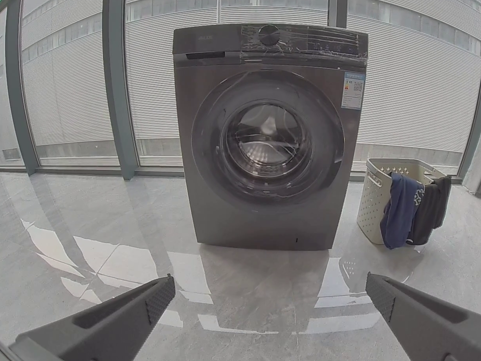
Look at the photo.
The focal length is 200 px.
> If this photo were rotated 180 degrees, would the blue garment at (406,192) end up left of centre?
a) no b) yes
b) yes
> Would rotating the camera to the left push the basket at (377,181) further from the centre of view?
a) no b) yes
b) yes
